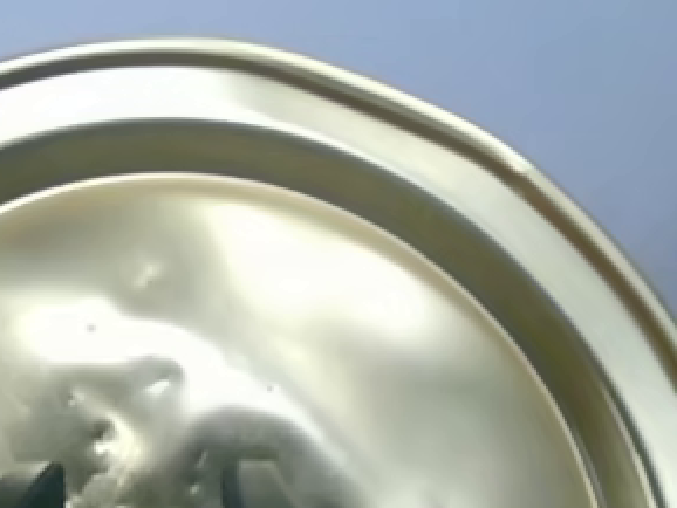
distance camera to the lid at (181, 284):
14 centimeters
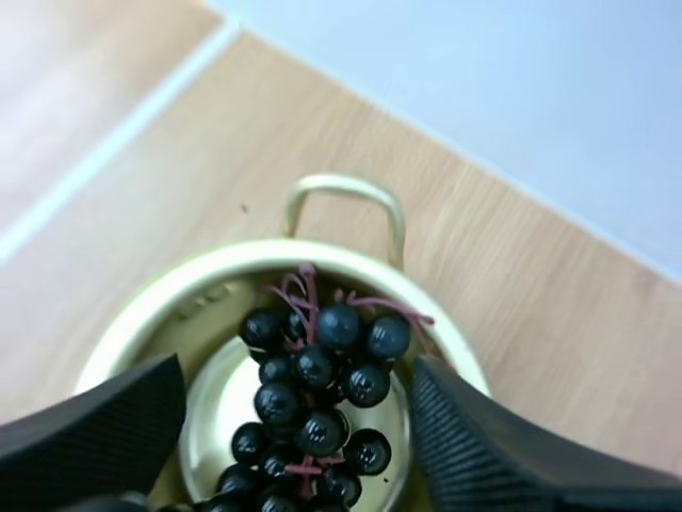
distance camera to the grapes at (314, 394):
16 centimeters
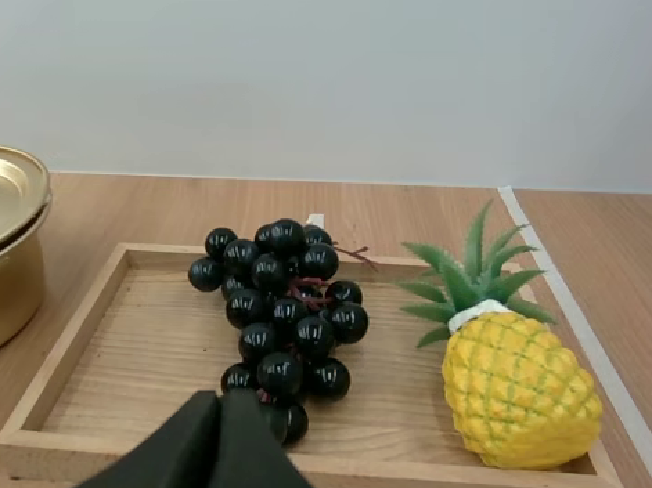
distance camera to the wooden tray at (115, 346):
29 centimeters
